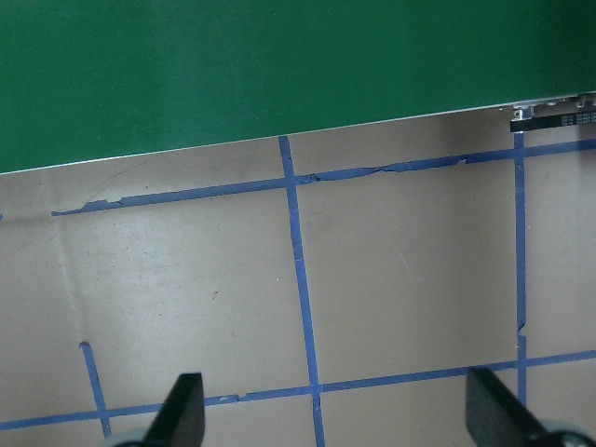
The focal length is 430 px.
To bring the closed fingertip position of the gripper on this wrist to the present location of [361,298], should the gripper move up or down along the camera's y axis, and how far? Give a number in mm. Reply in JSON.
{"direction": "down", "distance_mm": 25}

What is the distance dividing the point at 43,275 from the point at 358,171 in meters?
0.354

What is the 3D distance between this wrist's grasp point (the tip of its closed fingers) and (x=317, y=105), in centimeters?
25.5

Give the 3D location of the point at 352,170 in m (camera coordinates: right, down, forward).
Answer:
(0.054, -0.054, 0.446)

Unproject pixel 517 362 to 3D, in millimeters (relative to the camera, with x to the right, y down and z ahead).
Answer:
(249, 159, 495)

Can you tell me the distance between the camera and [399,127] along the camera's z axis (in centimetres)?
43.8

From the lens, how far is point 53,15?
13.49 inches

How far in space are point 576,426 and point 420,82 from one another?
456mm

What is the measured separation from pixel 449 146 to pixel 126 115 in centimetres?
30.9

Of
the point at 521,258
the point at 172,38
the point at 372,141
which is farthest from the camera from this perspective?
the point at 521,258

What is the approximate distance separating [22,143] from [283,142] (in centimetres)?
23.0

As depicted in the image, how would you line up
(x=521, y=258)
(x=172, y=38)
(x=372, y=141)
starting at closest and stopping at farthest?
(x=172, y=38), (x=372, y=141), (x=521, y=258)

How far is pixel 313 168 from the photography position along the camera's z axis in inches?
17.53

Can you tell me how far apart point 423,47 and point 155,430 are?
0.342 meters

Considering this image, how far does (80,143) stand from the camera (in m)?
0.362

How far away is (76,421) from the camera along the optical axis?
0.500 meters

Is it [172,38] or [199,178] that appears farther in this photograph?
[199,178]

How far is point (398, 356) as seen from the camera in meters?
0.490

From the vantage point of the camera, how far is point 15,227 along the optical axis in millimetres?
452

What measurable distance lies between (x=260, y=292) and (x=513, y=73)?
319mm

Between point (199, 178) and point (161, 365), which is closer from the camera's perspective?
point (199, 178)

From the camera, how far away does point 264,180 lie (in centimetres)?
44.7

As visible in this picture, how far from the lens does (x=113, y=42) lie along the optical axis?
34.8 cm

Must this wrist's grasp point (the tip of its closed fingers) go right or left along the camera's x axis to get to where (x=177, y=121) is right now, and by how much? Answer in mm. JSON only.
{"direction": "left", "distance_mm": 114}

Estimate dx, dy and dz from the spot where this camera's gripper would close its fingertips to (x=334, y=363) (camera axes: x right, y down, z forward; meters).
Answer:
(0.028, 0.101, 0.331)

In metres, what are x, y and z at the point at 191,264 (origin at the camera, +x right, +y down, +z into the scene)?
(-0.116, 0.044, 0.464)
